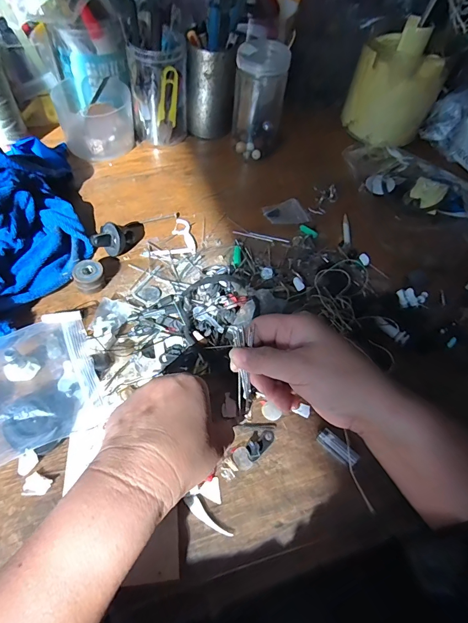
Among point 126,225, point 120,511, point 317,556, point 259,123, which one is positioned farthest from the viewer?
point 259,123

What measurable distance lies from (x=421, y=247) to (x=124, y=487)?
399 mm

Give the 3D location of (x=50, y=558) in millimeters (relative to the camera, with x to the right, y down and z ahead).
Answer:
(-80, 108, 156)

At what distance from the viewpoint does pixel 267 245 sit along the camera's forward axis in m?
0.43

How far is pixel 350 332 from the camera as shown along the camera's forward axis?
35.1cm

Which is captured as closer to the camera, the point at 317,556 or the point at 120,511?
the point at 120,511

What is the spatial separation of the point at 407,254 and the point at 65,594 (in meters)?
0.42

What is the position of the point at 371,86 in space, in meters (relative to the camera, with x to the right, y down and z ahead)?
(0.190, -0.312, 0.521)

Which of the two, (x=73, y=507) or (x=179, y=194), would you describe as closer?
(x=73, y=507)

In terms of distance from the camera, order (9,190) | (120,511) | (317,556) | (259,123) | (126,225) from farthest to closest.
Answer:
(259,123)
(126,225)
(9,190)
(317,556)
(120,511)

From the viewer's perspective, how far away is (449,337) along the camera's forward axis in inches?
14.39

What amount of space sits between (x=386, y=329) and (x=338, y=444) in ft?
0.44

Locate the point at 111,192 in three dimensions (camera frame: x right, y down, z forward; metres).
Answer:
(-0.155, -0.150, 0.462)

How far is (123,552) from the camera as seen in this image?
165 mm

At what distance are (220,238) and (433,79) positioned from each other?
37.6 cm

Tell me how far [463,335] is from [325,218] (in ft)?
0.67

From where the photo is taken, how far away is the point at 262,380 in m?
0.27

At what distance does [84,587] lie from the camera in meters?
0.15

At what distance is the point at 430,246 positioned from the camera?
1.388ft

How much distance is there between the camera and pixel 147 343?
339 millimetres

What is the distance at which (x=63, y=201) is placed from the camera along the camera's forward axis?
1.340ft

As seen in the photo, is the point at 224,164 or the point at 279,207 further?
the point at 224,164

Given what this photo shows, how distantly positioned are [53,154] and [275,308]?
0.35 metres
